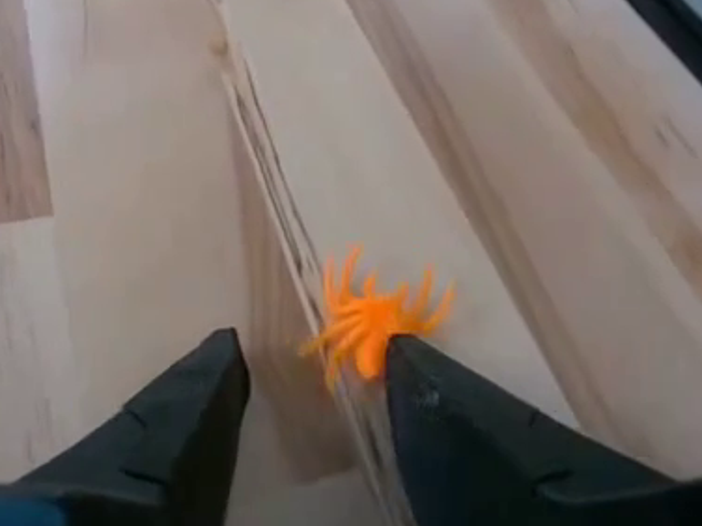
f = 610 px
Estimate the camera's range to the orange spider trinket at pixel 372,316. Roughly is fine. Say it as you would aloud. -> Ten centimetres
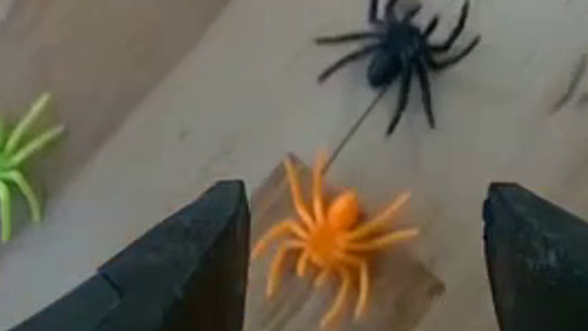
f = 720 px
Estimate the camera's range to the black spider at pixel 398,54. Roughly is fine. Say it as you would aloud. -> Sixteen centimetres
